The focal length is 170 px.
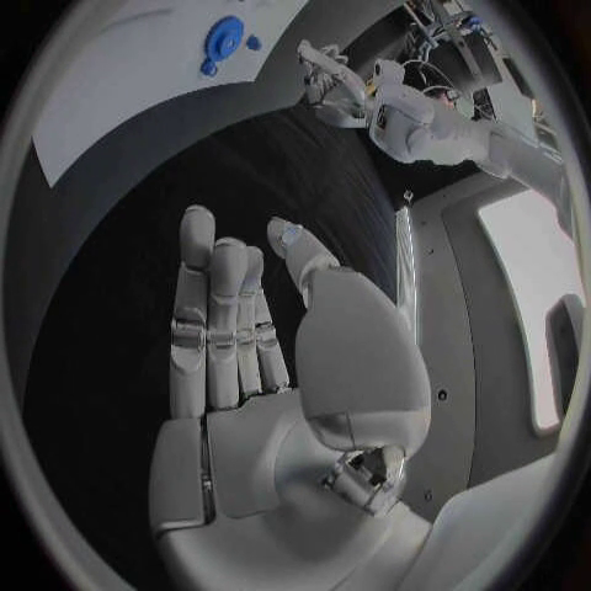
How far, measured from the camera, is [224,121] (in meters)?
0.30

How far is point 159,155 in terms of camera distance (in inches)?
8.18

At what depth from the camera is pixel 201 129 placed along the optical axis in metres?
0.26

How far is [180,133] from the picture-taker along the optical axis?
0.705ft

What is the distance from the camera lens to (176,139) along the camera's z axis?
0.718 feet

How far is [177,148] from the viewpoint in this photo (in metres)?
0.24
